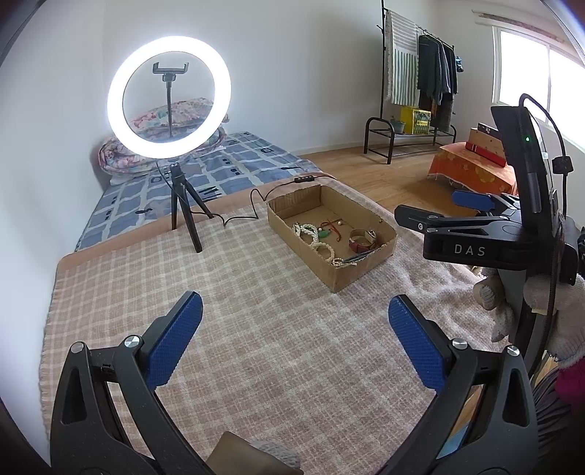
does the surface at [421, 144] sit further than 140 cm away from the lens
Yes
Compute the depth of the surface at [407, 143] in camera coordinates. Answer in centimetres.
227 cm
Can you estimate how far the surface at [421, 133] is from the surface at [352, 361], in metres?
2.38 m
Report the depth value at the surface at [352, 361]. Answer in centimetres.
27 cm
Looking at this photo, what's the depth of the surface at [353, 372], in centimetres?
26 cm
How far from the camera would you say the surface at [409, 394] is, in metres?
0.22 m
